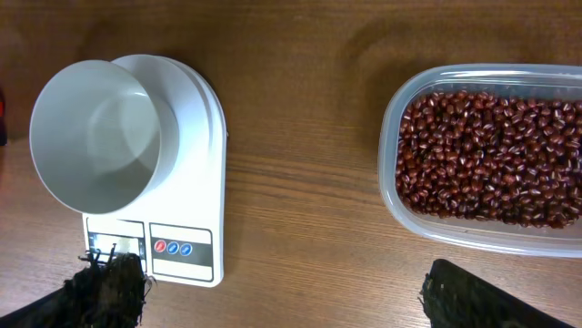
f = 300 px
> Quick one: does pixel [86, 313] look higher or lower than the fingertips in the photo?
In the photo, pixel [86, 313] appears lower than the fingertips.
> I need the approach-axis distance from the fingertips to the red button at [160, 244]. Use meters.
Around 0.162 meters to go.
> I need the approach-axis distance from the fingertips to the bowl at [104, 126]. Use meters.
Around 0.192 meters to go.
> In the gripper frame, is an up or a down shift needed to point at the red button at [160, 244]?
It's down.
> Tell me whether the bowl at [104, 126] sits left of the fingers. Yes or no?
yes
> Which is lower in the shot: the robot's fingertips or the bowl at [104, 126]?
The robot's fingertips are lower in the shot.
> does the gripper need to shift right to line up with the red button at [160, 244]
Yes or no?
no
